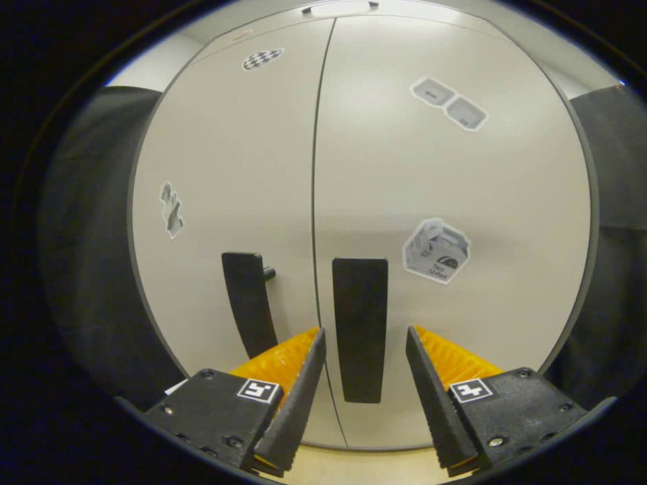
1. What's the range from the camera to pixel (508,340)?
5.0 inches.
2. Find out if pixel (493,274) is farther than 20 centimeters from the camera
No.
